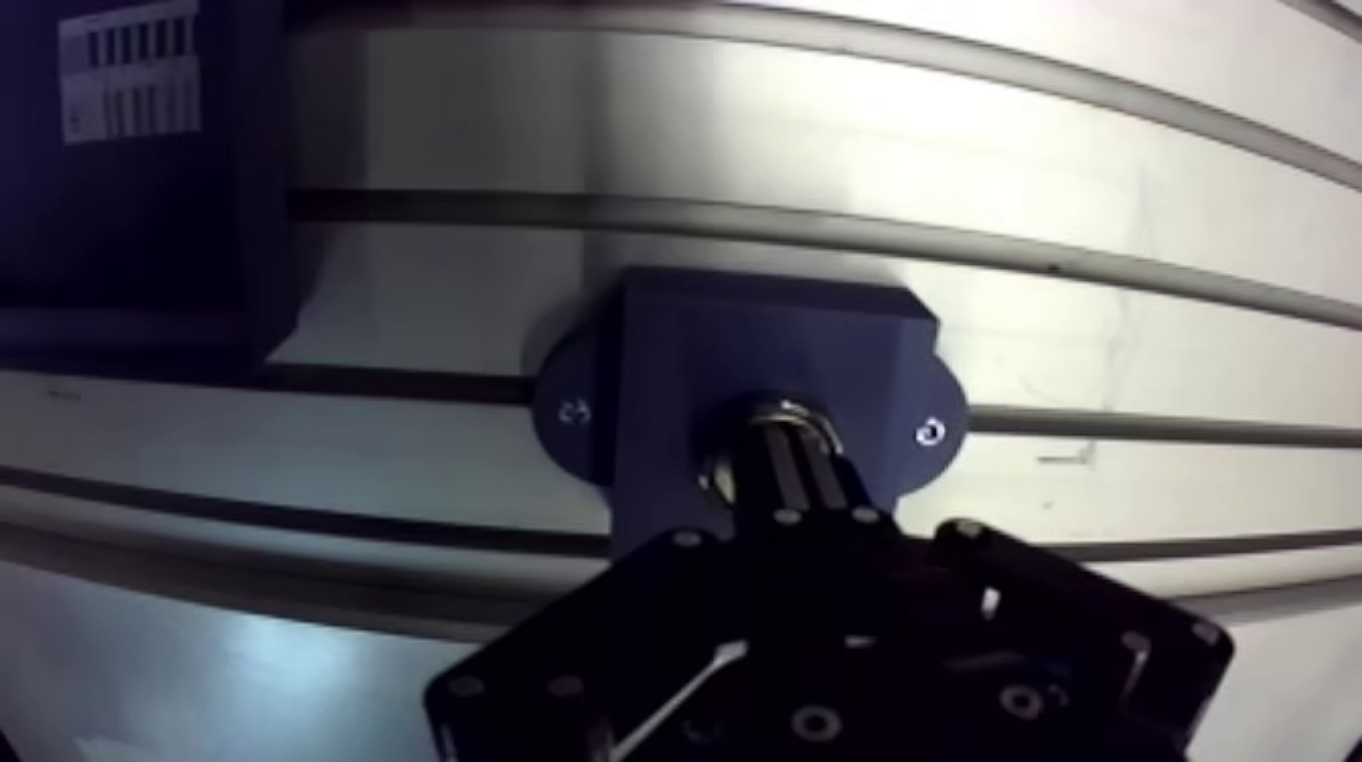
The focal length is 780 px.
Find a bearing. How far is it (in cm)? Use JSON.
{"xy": [775, 412], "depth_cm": 17.9}
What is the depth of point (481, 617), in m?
0.24
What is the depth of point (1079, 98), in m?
0.18
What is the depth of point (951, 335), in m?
0.20
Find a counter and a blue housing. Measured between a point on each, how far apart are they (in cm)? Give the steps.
Counter: at (1136, 246), depth: about 19.1 cm
Blue housing: at (679, 345), depth: about 17.9 cm
Offset in the image plane: about 13.7 cm
Depth offset = 19.1 - 17.9 = 1.2 cm
Distance = sqrt(offset in the image plane^2 + depth offset^2) = sqrt(13.7^2 + 1.2^2) = 13.8 cm
